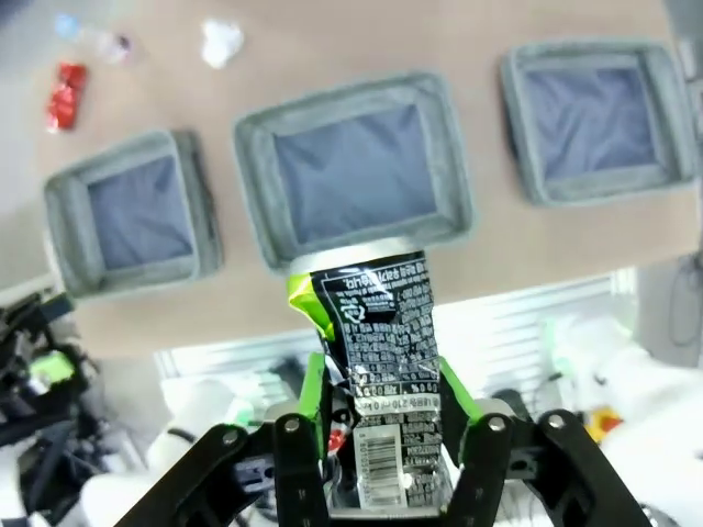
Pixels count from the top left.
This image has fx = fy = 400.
What's the distance between the point at (x=268, y=457) and the can located at (x=374, y=318)?
A. 7.6 centimetres
B. 5.2 centimetres
B.
From this vantage point, how far off is the can located at (x=374, y=318)?
A. 106.3 centimetres
B. 51.6 centimetres
C. 12.2 centimetres
D. 25.1 centimetres
C.
What's the distance to the point at (x=622, y=287) from the camera position?
A. 34.0 centimetres
B. 23.5 centimetres
C. 71.1 centimetres
D. 49.2 centimetres
C.
Is the point at (x=87, y=288) farther from the camera than the point at (x=268, y=457)?
A. Yes
B. No
A.
Nearer to camera: the point at (x=337, y=232), or the point at (x=113, y=447)?
A. the point at (x=113, y=447)
B. the point at (x=337, y=232)
B.
